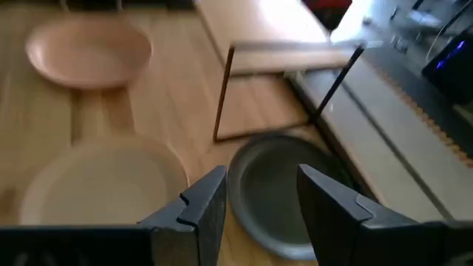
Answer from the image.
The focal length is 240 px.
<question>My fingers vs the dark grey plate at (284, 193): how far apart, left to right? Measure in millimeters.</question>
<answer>57 mm to the right.</answer>
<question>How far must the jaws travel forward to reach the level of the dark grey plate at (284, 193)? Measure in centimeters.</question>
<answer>21.8 cm more.</answer>
